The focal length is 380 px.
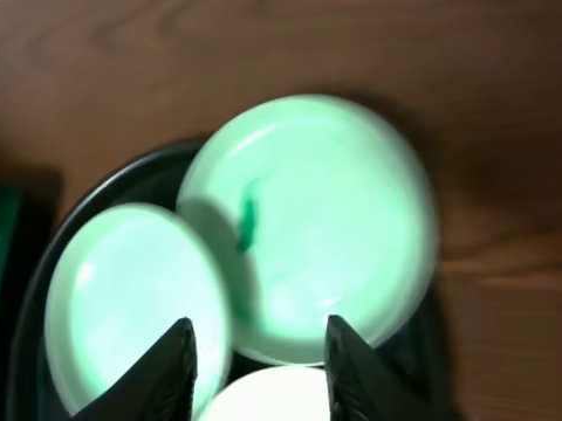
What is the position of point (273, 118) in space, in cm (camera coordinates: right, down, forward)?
(-0.6, -7.1, 29.3)

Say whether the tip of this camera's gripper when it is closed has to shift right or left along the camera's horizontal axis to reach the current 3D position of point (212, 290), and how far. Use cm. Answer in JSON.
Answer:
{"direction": "left", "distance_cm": 4.6}

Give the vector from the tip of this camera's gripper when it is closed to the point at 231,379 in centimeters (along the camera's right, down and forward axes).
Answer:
(-3.1, 9.5, 19.3)

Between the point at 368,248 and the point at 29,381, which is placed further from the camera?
the point at 29,381

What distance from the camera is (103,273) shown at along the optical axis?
0.335 meters

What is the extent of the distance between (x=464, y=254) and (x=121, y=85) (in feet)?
1.207

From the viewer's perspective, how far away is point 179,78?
1.242ft

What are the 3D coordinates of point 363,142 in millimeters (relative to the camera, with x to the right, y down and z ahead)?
(58, -49, 275)

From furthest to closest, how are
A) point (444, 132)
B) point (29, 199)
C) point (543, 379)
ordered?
1. point (29, 199)
2. point (444, 132)
3. point (543, 379)

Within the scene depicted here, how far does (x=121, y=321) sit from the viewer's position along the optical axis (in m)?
0.328

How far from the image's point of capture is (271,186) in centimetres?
30.1

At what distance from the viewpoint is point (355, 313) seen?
26.4 cm

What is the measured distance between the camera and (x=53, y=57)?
17.77 inches

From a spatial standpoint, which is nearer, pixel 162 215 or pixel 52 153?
pixel 162 215

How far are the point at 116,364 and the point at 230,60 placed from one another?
29.8 cm

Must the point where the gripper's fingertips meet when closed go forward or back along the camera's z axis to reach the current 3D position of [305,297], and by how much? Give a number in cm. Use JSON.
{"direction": "forward", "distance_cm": 18.8}

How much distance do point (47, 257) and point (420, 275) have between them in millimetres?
331

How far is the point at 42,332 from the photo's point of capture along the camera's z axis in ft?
1.152

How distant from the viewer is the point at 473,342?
25.2cm

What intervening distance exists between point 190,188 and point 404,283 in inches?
7.06

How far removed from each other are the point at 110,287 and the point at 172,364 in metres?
0.291

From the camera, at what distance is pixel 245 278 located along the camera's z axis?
0.300 meters

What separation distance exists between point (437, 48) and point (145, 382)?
0.320 metres

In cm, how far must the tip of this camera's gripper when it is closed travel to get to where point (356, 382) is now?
3.6

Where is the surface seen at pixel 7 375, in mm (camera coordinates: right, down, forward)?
(-256, 156, 336)

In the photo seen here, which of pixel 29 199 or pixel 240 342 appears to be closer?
pixel 240 342

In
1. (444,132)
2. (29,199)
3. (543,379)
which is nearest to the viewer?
(543,379)
